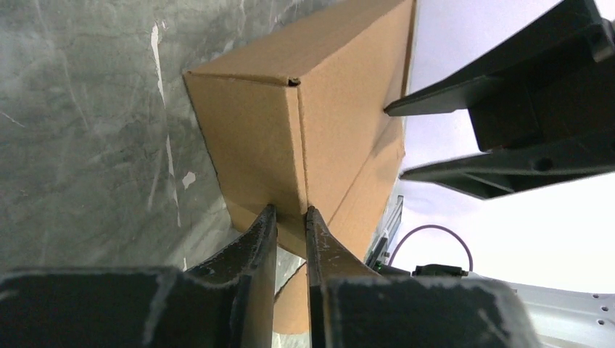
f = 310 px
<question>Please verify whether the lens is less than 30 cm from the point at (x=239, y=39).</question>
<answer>Yes</answer>
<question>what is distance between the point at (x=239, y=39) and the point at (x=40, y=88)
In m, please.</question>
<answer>~0.091 m</answer>
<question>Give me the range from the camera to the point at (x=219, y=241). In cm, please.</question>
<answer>~16.8 cm</answer>
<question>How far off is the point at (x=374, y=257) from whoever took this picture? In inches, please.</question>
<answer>~21.7 in</answer>
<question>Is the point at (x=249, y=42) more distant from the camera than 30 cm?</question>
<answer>No</answer>
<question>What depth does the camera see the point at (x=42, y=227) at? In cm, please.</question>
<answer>~9.2 cm</answer>
